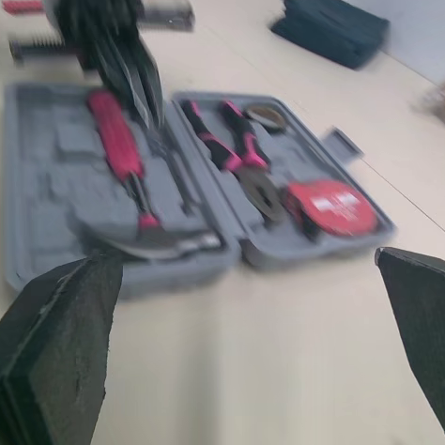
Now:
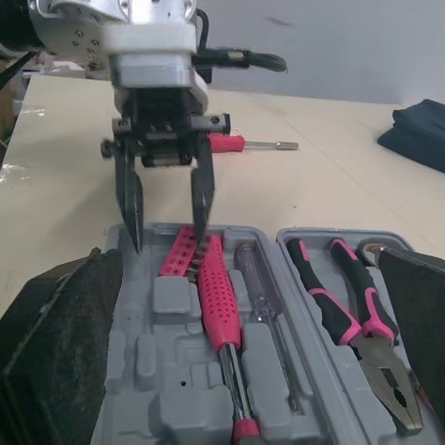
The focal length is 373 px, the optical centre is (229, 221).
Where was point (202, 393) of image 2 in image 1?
[111, 202]
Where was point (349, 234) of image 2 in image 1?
[237, 98]
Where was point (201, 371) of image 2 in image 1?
[108, 190]
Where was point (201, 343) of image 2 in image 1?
[106, 173]
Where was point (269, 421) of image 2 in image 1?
[167, 219]
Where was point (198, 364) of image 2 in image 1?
[104, 186]
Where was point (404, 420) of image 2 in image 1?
[269, 215]
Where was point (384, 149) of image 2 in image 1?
[275, 36]
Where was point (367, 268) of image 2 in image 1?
[250, 122]
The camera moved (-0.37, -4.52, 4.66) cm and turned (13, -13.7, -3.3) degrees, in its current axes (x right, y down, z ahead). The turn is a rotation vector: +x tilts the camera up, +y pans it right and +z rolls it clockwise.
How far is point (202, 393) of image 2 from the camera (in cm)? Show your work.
Same point in image 1: (111, 202)
Lens distortion: small
Corrected for the turn = (111, 202) rotated by (-13, 13.7, 3.3) degrees = (202, 283)
Disparity in y = 283 - 393 = -110 px
Pixels from centre = 283 - 221 = 62 px
Depth = (focal length × move down - pixels from centre × move ahead) / disparity = (373 × (-4.52) - 62 × 4.66) / (-110) = (-1685.96 - 288.92) / (-110) = -1974.88 / (-110) = 18.0 cm
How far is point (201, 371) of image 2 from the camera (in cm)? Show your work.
Same point in image 1: (108, 190)
Lens distortion: small
Corrected for the turn = (108, 190) rotated by (-13, 13.7, 3.3) degrees = (201, 271)
Disparity in y = 271 - 371 = -100 px
Pixels from centre = 271 - 221 = 50 px
Depth = (focal length × move down - pixels from centre × move ahead) / disparity = (373 × (-4.52) - 50 × 4.66) / (-100) = (-1685.96 - 233) / (-100) = -1918.96 / (-100) = 19.2 cm
